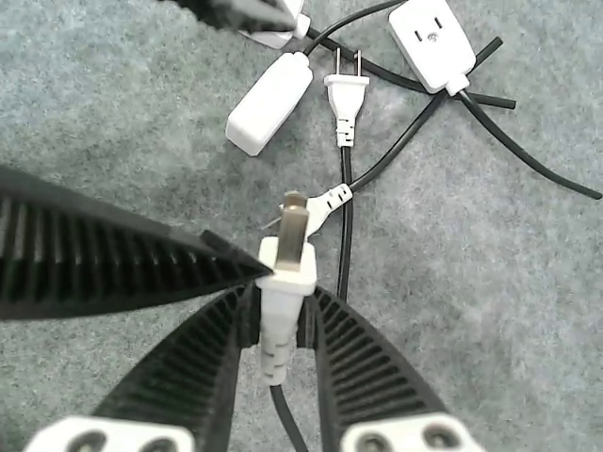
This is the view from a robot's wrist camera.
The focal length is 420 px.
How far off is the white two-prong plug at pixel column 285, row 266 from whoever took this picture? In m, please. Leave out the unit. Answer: 0.106
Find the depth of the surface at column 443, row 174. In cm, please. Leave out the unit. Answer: 25.5
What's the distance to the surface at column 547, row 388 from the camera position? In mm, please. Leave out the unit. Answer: 263
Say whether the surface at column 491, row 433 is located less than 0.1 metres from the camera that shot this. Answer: No
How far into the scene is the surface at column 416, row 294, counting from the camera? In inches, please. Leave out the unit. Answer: 9.7
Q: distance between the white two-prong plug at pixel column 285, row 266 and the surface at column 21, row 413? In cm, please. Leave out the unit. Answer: 18.7
